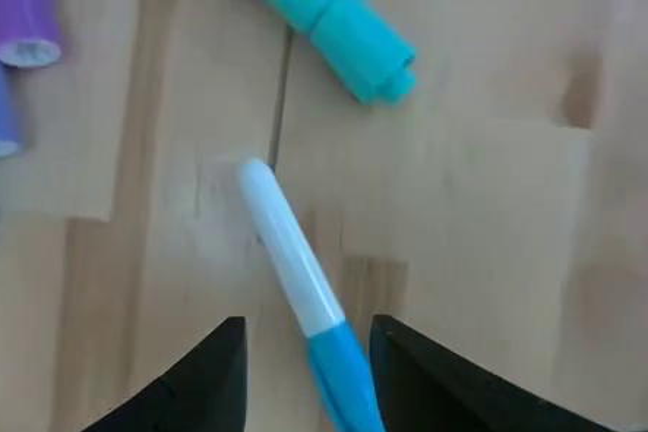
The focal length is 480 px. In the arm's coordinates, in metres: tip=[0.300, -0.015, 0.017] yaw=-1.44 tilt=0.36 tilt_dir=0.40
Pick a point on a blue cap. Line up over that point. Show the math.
Blue cap: at (348, 385)
Going straight down, the gripper lands at: (317, 330)
Gap right in the image ≈ 0.009 m
Gap up in the image ≈ -0.014 m
Image right, in the arm's axes = (cos(yaw), sin(yaw)) = (cos(-1.44), sin(-1.44)) = (0.130, -0.991)
Image up, in the arm's axes = (-sin(yaw), cos(yaw)) = (0.991, 0.130)
Move = gap right · image right + gap up · image up = 0.009 · (0.130, -0.991) + (-0.014) · (0.991, 0.130) = (-0.013, -0.011) m
New position = tip + move = (0.300, -0.015) + (-0.013, -0.011) = (0.287, -0.026) m
Distance to move = √((-0.013)² + (-0.011)²) = 0.017 m
Lined up to begin with (within 0.02 m)? 0.017 < 0.02, so yes
